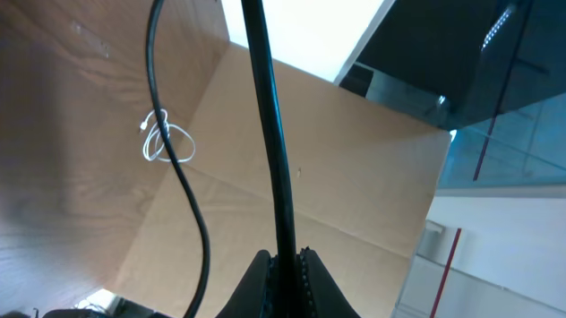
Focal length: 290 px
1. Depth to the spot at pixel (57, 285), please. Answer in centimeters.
54.8cm
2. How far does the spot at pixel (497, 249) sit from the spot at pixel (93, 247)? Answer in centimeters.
334.1cm
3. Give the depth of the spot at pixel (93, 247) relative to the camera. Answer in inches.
24.5in
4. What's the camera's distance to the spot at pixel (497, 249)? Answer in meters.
2.761m
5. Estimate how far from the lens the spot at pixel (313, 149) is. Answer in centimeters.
90.3cm
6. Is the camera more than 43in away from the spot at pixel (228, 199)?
No
